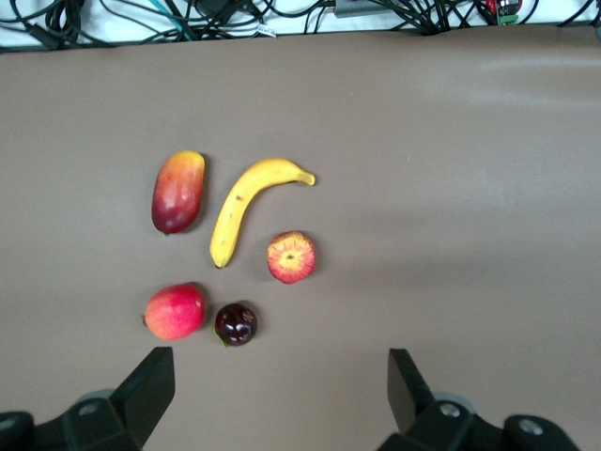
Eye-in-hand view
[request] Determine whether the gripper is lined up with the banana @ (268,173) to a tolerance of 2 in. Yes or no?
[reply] No
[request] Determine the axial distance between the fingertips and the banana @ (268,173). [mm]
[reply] 360
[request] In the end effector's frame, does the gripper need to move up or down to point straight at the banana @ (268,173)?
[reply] up
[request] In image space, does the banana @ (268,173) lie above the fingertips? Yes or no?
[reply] Yes
